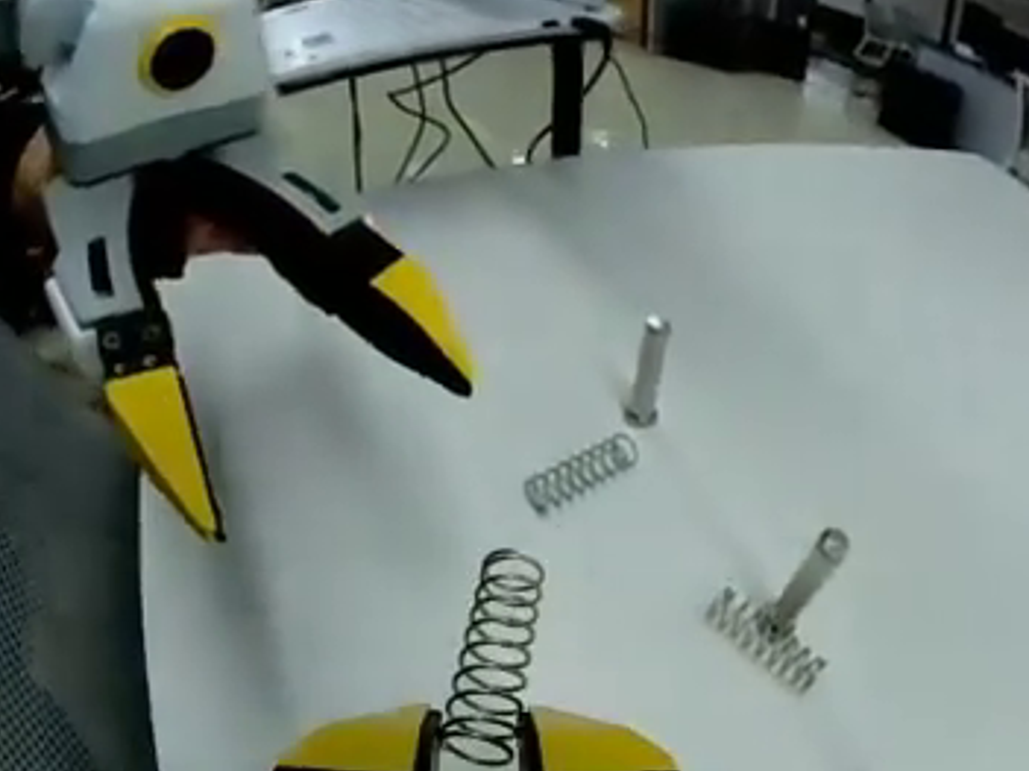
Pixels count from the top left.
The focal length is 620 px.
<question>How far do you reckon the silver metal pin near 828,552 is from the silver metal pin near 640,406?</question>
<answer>About 0.129 m</answer>
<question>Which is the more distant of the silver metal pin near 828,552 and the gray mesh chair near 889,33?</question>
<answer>The gray mesh chair</answer>
